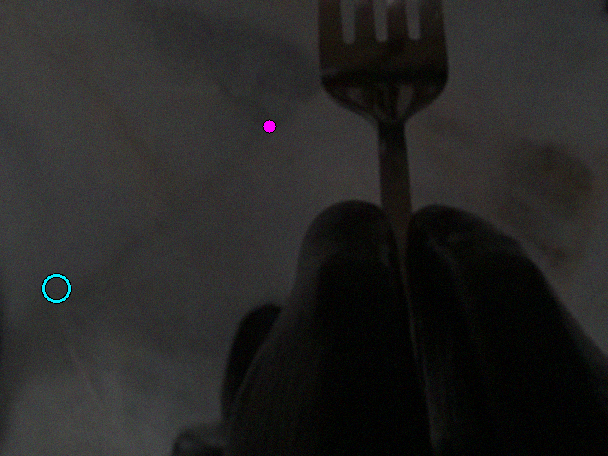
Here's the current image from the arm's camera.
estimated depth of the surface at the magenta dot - 26 in
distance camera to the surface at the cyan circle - 26 in
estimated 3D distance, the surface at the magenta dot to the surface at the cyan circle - 10 in
